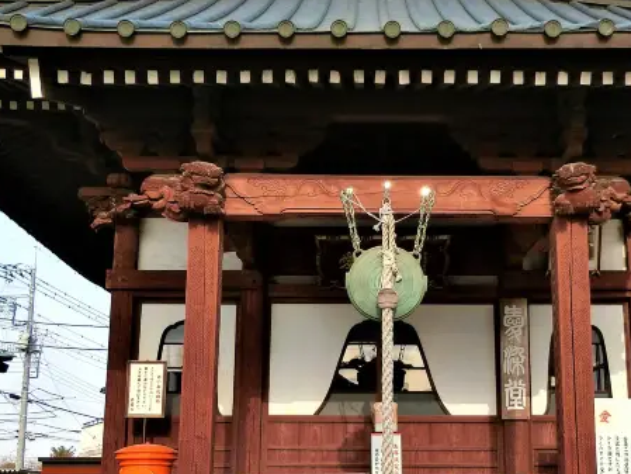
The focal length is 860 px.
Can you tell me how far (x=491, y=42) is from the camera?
6.06m

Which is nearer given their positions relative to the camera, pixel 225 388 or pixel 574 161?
pixel 574 161

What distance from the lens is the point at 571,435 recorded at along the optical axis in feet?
20.7

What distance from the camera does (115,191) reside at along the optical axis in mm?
8625

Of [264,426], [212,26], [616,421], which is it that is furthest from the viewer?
[264,426]

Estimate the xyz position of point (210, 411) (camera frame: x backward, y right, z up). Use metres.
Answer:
(-6.54, -0.80, -1.33)

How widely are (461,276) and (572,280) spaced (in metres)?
2.91

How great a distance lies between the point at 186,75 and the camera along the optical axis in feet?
21.3

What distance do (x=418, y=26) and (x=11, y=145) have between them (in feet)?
15.3

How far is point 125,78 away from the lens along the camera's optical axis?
6.53 metres

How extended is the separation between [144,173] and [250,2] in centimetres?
246

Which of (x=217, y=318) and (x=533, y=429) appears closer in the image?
(x=217, y=318)

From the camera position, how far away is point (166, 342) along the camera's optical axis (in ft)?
31.1

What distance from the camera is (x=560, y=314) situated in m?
6.53

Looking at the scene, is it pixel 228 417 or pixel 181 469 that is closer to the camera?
pixel 181 469

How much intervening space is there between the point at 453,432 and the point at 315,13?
14.7 ft

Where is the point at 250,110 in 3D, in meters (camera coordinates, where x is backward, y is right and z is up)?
(-7.03, -0.51, 1.01)

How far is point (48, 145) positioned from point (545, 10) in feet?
16.9

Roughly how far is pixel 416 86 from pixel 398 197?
35.5 inches

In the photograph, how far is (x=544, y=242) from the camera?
8606 millimetres

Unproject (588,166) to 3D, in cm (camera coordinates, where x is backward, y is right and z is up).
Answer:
(-667, 215, 55)

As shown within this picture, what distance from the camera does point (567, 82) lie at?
6292mm

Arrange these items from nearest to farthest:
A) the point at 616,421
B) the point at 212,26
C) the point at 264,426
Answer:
the point at 212,26 < the point at 616,421 < the point at 264,426
